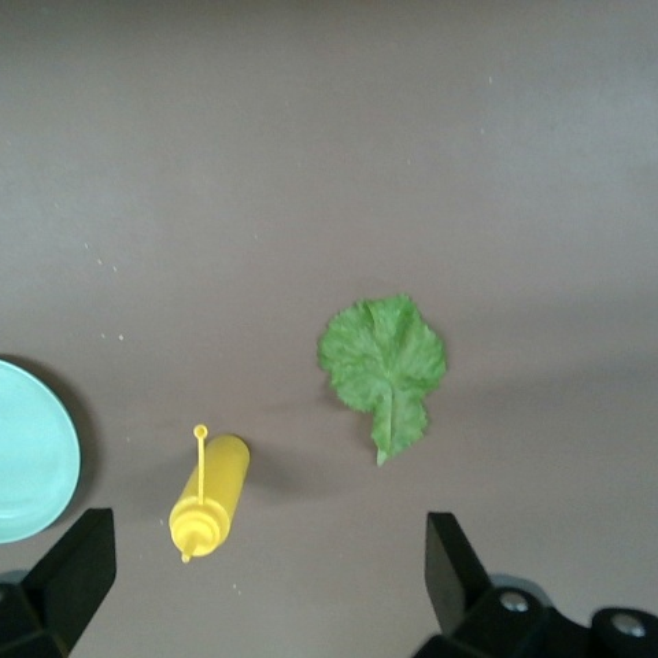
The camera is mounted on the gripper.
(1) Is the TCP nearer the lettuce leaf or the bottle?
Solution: The bottle
